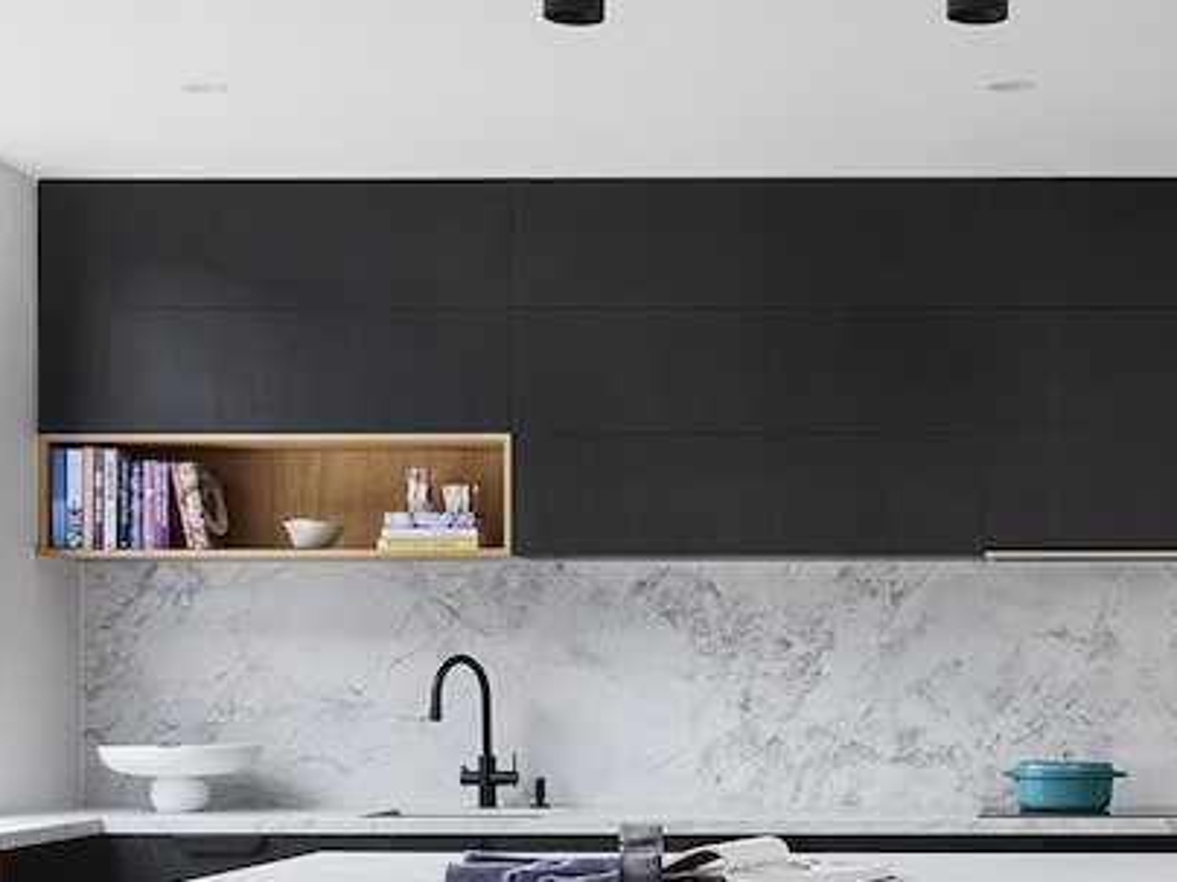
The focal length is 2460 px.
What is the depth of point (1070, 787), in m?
6.539
